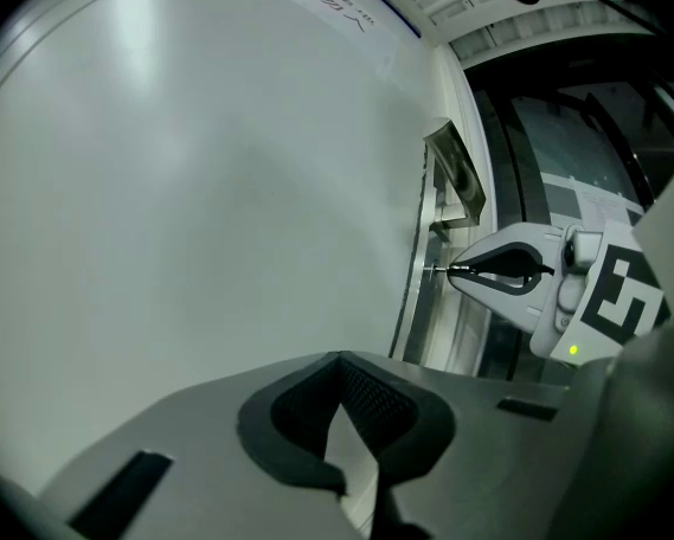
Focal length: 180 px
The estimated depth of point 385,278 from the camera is 158 mm.
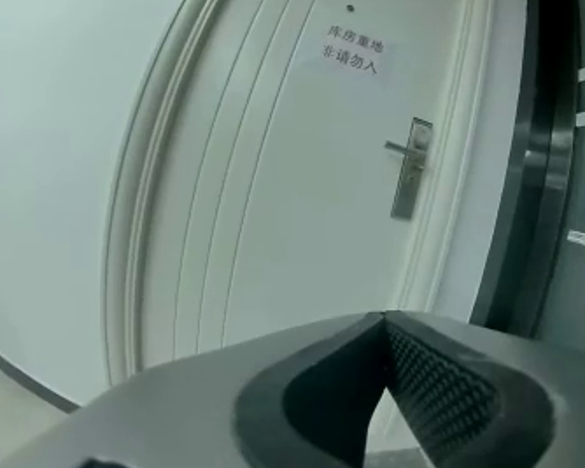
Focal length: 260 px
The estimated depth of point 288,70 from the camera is 726 mm.
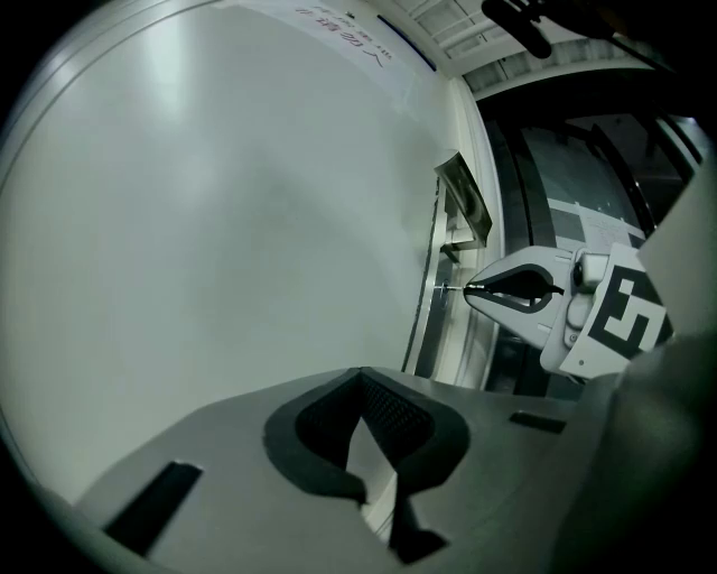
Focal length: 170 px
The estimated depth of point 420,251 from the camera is 187 mm.
